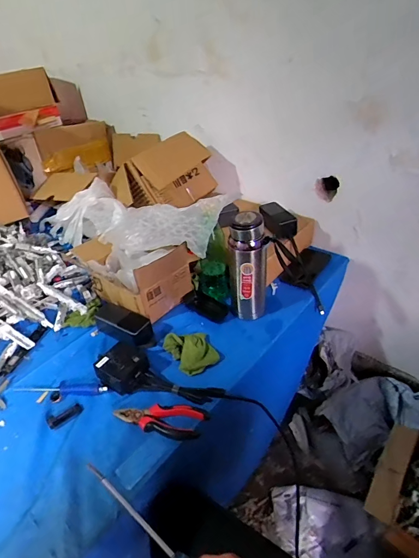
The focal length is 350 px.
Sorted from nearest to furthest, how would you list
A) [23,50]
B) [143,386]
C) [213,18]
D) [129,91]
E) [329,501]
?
1. [143,386]
2. [213,18]
3. [329,501]
4. [129,91]
5. [23,50]

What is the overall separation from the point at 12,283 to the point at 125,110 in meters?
0.772

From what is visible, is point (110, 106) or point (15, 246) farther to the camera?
point (110, 106)

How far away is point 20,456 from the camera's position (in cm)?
56.8

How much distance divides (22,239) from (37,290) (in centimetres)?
18.1

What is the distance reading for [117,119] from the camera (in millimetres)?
1308

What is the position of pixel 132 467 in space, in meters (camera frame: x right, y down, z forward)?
(-0.119, 0.292, 0.542)

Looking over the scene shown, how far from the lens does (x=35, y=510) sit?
1.627 feet

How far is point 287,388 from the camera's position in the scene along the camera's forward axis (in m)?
1.046

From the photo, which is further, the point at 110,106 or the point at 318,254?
the point at 110,106

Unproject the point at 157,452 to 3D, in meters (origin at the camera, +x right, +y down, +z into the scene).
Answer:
(-0.082, 0.274, 0.554)

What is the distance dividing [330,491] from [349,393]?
28.4 cm

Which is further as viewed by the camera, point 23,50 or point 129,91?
point 23,50

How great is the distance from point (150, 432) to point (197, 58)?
94.2cm

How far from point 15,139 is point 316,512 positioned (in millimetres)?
1494

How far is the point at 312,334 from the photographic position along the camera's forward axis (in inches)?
41.13

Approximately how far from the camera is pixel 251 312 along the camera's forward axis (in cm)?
77.5

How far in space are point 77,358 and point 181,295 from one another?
26.4 cm

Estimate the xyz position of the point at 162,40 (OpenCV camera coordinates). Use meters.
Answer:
(-0.134, -0.687, 1.009)

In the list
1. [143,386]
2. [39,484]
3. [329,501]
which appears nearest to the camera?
[39,484]

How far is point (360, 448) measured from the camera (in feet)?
3.369

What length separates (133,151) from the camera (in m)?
1.302

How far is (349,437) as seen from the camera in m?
1.037
